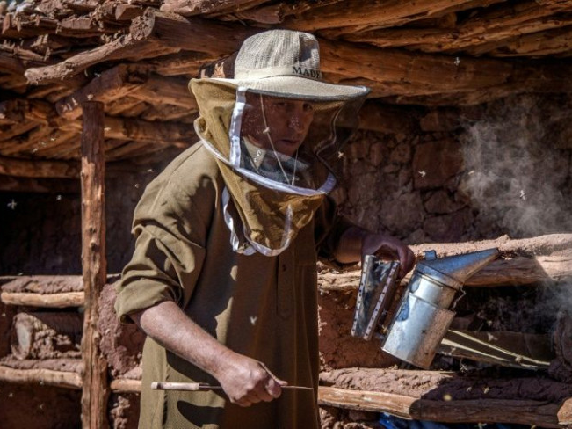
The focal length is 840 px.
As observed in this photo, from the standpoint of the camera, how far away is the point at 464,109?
250 inches

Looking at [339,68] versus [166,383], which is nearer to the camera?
[166,383]

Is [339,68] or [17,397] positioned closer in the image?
[339,68]

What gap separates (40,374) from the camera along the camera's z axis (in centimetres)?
737

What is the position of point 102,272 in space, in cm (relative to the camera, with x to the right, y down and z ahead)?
(-147, 46, 674)

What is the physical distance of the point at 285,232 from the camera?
115 inches

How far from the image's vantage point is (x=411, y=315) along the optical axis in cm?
326

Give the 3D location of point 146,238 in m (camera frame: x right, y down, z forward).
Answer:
(-0.46, 0.08, 2.77)

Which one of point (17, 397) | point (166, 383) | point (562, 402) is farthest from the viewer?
point (17, 397)

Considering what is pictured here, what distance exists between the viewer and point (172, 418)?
2838 mm

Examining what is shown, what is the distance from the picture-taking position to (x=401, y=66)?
5505 millimetres

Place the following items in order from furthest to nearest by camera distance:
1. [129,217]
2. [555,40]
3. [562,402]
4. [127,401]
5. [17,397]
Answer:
1. [129,217]
2. [17,397]
3. [127,401]
4. [555,40]
5. [562,402]

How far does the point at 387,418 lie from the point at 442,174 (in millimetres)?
2170

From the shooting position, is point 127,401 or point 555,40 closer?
point 555,40

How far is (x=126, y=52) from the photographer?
5.49 m

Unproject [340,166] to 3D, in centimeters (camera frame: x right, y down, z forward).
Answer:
(21, -19, 327)

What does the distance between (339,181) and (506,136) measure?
313 cm

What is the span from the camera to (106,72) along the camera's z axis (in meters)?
6.08

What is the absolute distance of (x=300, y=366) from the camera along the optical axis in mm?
3068

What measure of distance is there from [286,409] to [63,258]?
25.2 feet

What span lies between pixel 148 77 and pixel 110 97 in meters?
0.50

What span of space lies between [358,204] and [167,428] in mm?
4145

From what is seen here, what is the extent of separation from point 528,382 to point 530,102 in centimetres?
242
